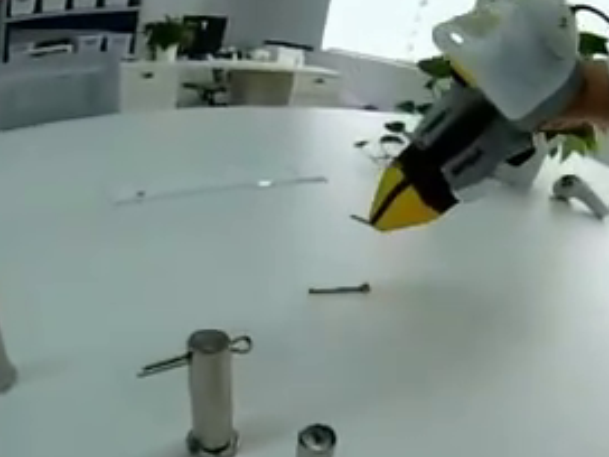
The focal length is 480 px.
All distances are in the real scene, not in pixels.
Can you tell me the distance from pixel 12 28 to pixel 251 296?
17.293 ft

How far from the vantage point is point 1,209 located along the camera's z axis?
0.482 metres

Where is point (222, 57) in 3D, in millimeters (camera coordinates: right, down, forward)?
(-671, -1421, 3655)

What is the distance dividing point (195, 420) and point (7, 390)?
13.1cm

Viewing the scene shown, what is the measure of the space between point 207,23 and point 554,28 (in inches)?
148.33

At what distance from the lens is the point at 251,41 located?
16.721ft

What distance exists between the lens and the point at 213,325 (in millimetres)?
313

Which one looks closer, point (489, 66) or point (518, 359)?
point (489, 66)

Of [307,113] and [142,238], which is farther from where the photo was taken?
[307,113]

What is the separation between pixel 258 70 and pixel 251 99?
0.828 feet

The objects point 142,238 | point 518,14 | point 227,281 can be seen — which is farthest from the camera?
point 142,238

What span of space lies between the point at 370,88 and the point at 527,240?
10.943ft

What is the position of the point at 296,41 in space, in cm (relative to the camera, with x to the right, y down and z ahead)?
(-11.5, -190.1, 451.2)

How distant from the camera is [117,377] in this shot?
25.5cm

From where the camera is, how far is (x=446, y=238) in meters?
0.524

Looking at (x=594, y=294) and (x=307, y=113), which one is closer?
(x=594, y=294)

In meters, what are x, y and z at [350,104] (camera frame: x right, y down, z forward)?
(0.356, -1.052, 3.862)

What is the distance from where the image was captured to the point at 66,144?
2.475 feet

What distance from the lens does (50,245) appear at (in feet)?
1.324

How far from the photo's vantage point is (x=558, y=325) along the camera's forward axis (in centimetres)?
37.8

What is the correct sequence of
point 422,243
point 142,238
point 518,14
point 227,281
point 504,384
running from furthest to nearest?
point 422,243
point 142,238
point 227,281
point 504,384
point 518,14

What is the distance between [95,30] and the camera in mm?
4468

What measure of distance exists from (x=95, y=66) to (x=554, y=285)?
104.6 centimetres
